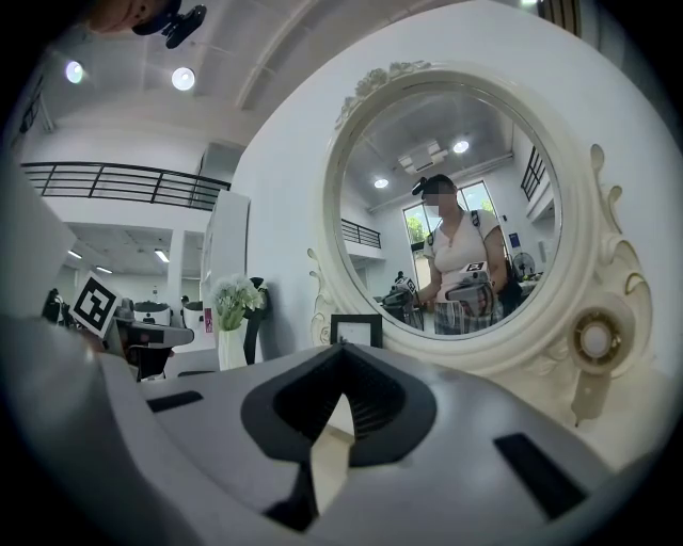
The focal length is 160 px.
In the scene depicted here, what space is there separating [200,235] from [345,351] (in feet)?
13.05

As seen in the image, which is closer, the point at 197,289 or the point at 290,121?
the point at 290,121

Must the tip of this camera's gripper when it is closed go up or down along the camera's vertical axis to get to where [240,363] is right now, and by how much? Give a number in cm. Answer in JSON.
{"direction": "down", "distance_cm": 19.9}

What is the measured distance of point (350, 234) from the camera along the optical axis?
374 millimetres

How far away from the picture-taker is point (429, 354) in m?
0.21

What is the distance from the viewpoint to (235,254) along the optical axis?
1068 millimetres

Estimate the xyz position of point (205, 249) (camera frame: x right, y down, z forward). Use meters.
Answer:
(-1.495, -0.198, 1.427)

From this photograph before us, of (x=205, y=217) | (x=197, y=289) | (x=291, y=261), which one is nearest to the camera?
(x=291, y=261)

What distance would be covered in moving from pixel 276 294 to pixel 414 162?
0.69 m

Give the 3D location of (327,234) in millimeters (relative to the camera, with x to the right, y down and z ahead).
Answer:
(-41, -82, 391)

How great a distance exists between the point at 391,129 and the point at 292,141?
63.3 centimetres

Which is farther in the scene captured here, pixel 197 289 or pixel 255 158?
pixel 197 289

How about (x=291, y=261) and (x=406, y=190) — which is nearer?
(x=406, y=190)

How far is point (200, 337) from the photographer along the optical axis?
106.8 centimetres

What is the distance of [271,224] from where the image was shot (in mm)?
783

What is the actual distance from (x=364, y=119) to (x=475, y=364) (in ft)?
1.90

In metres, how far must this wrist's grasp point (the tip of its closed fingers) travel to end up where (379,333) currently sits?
0.17

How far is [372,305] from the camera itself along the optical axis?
0.31m

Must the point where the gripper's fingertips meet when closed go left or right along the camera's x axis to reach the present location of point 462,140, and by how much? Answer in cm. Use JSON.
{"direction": "right", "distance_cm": 22.1}

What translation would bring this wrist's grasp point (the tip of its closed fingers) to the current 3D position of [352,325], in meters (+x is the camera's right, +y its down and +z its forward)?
(0.024, 0.057, 0.187)

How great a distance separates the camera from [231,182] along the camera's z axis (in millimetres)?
3257

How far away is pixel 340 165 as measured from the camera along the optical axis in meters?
0.40

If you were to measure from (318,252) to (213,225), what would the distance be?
1095 millimetres

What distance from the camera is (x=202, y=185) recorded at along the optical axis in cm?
272.2

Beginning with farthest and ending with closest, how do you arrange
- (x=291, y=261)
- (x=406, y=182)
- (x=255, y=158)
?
(x=255, y=158) > (x=291, y=261) > (x=406, y=182)

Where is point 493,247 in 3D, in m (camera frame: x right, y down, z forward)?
(0.218, -0.028, 0.184)

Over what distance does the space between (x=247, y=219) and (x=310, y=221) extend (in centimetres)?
99.2
